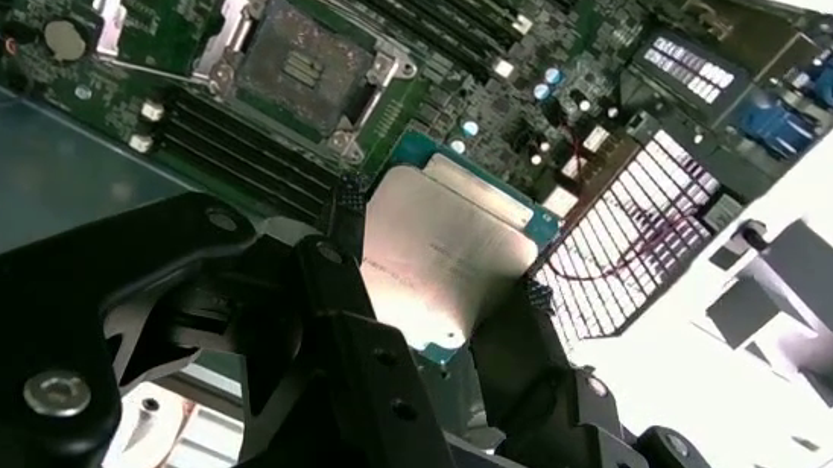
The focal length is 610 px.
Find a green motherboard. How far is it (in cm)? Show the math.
Position in the image: (272, 69)
Edge pixels: (29, 81), (616, 81)
Apparent size = 616 - 29 = 587 px
True size ≈ 31.6 cm
Distance from the camera = focal length * true size / apparent size = 610 * 31.6 / 587 = 32.8 cm
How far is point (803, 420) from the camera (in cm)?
47.2
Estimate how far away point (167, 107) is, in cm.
32.4
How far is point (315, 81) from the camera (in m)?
0.320
